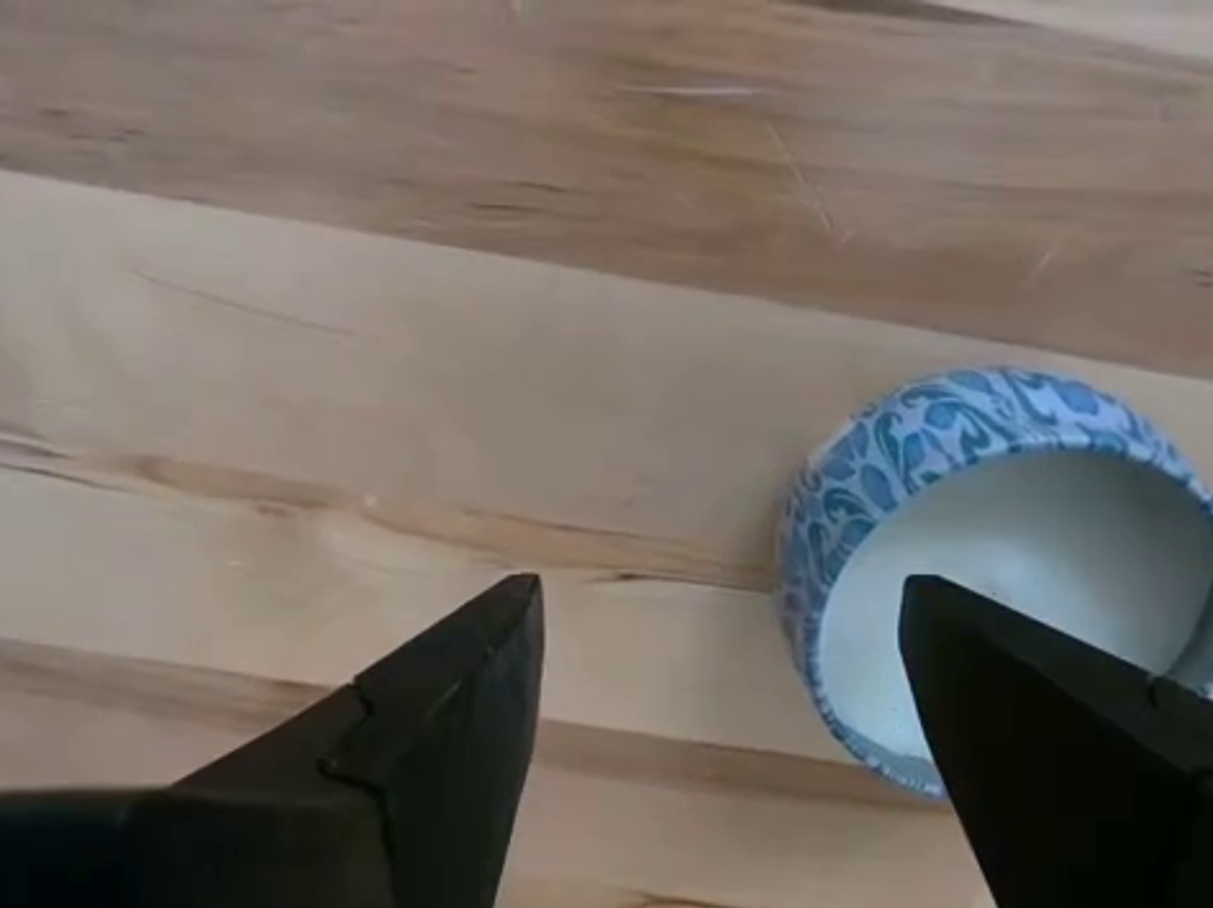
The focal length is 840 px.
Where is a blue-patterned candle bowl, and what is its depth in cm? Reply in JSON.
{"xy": [993, 483], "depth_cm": 11.3}
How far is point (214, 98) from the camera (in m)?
0.12
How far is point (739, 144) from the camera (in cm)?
12.1
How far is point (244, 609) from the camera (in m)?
0.16
